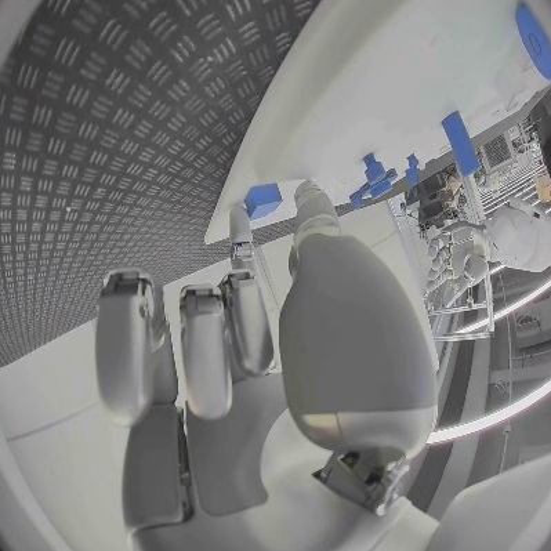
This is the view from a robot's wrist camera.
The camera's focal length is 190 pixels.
distance camera point (287,80)
Use inches. Digits only. 2.0
Estimate the camera's range to point (176,166). Use inches. Digits only. 2.9
Point (158,271): how much farther than point (261,155) in inches? Digits only. 4.5
At what distance from the camera does point (202,170) appear in inches? Digits only. 3.5
Could you tell me how far apart point (202,170) and point (177,78) really are in inches? Digits only. 1.9
